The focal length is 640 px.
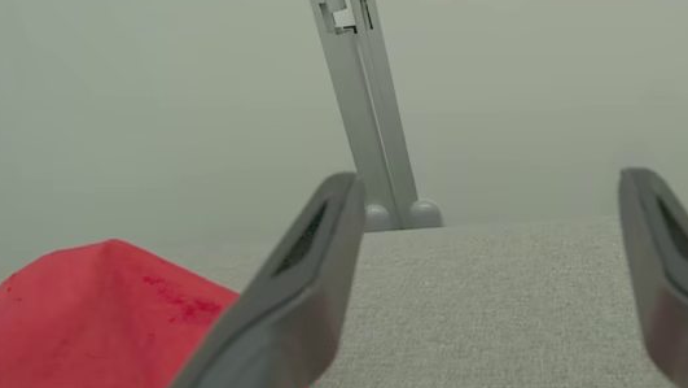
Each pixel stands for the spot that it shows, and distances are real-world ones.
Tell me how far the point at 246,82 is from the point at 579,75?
410 mm

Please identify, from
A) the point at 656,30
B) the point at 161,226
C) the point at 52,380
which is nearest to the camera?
the point at 52,380

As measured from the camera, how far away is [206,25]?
0.81 m

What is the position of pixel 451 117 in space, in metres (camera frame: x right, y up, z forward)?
(0.130, 0.092, 0.760)

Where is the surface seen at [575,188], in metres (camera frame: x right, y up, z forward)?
(0.282, 0.004, 0.748)

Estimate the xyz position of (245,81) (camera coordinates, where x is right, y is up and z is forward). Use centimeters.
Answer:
(-11.9, 14.2, 82.9)

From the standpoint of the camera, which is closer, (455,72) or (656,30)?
(656,30)

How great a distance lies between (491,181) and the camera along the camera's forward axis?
0.78 metres

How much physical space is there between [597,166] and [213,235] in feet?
1.77

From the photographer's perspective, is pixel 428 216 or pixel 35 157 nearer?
pixel 428 216

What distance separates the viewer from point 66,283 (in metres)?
0.33

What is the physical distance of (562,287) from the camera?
38.3cm

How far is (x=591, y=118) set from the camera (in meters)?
0.70

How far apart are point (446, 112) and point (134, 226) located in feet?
1.64

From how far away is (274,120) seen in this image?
2.762 feet

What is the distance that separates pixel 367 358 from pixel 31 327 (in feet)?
0.54

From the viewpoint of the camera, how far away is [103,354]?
301 millimetres

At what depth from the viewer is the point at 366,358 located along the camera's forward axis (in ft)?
1.22

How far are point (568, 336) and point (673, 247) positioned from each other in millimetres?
271

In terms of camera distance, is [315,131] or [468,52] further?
[315,131]

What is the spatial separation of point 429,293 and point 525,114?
0.38 m

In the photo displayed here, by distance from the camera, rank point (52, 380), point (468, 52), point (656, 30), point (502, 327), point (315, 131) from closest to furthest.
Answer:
point (52, 380) < point (502, 327) < point (656, 30) < point (468, 52) < point (315, 131)

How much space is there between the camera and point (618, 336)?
1.075 ft
